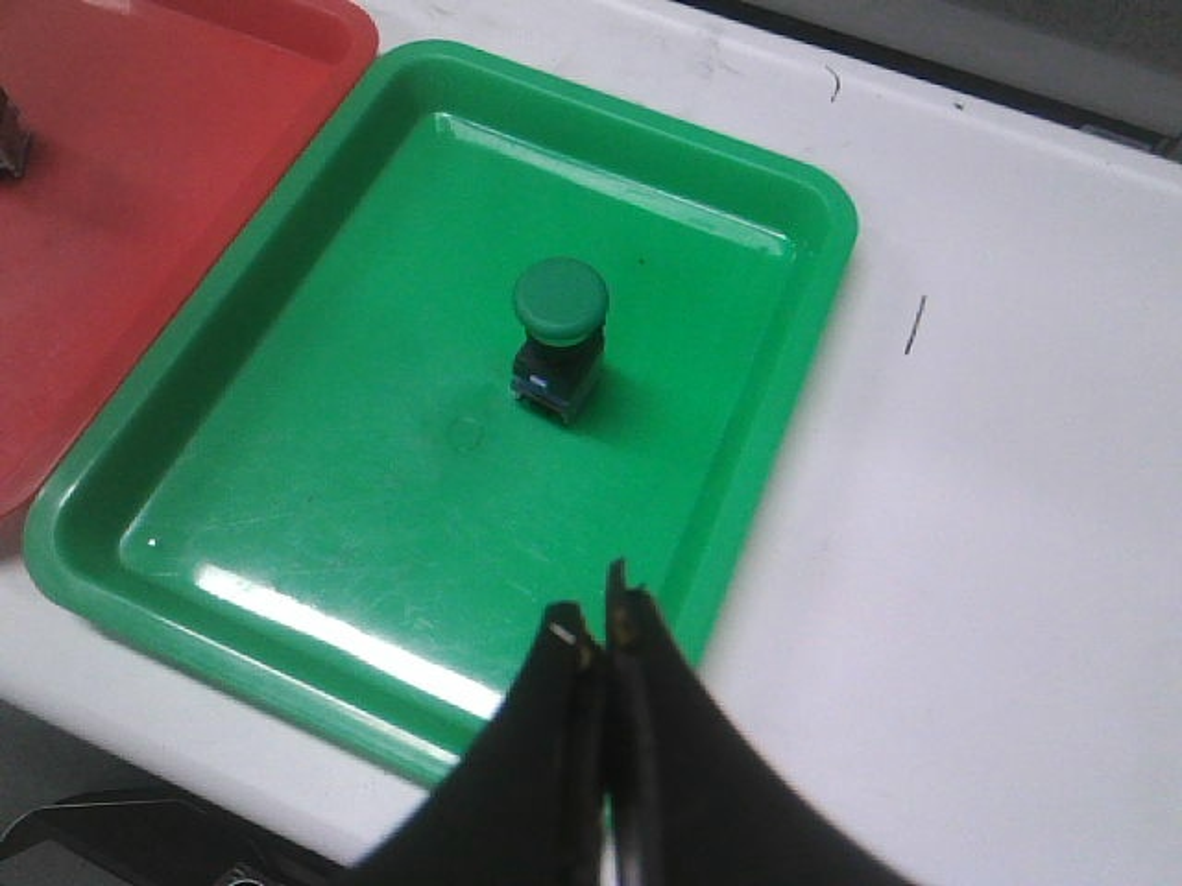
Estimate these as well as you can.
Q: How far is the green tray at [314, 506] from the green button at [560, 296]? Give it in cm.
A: 13.7
